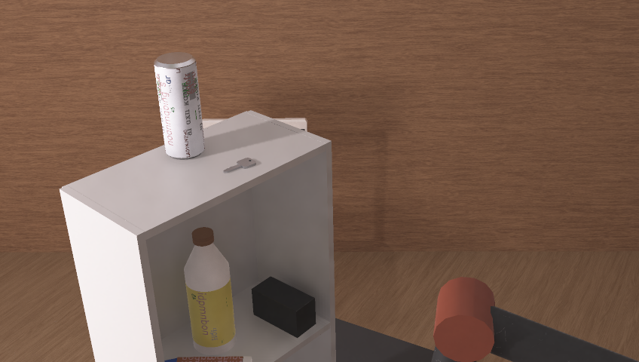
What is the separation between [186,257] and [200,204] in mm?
265

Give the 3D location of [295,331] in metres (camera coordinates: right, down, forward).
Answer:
(-0.037, 0.227, 1.197)

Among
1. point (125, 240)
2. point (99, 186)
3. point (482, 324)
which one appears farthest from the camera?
point (99, 186)

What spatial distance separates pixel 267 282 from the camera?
1.24 meters

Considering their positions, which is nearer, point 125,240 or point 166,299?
point 125,240

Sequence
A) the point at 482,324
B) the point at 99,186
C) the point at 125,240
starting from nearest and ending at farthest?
the point at 482,324, the point at 125,240, the point at 99,186

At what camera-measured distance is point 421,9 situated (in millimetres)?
2838

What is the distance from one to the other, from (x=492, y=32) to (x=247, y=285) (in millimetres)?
1864

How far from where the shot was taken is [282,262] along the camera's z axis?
126.2 cm

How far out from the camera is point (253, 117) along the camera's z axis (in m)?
1.17

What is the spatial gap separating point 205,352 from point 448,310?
18.37 inches

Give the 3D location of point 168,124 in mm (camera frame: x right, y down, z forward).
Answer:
(-196, -73, 1029)

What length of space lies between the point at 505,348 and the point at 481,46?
2197 mm

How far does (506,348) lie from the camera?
84.0 cm

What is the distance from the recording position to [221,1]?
2.85 m

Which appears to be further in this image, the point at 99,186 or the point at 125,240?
the point at 99,186

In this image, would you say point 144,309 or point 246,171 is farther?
point 246,171

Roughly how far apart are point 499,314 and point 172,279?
531 mm

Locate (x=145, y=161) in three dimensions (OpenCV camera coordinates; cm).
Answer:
(-23.1, -2.7, 105.3)

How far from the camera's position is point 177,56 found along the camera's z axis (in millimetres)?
1013

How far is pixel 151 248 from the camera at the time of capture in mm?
1134

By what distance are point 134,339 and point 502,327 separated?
458 millimetres

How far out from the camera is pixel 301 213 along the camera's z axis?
1.18 m
